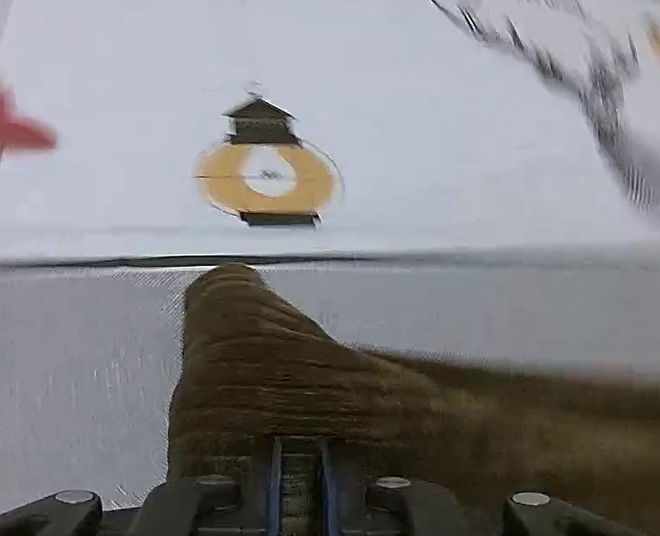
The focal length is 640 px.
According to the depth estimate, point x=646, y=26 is 48.6cm from the camera.
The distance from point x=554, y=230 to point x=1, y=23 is 30.3cm.
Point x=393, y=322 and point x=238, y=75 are 14.7cm apart.
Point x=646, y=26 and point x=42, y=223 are 50.7cm apart.
